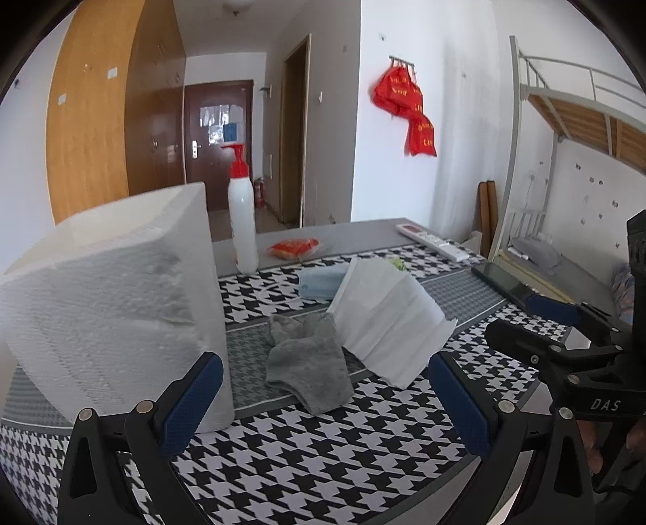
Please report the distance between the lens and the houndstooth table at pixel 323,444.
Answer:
16.2 cm
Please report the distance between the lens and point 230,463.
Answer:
14.0 cm
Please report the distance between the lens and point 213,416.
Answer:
15.0 cm
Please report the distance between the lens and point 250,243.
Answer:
35.4 cm
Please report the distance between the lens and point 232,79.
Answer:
251.5 cm
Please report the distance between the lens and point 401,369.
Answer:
22.5 cm
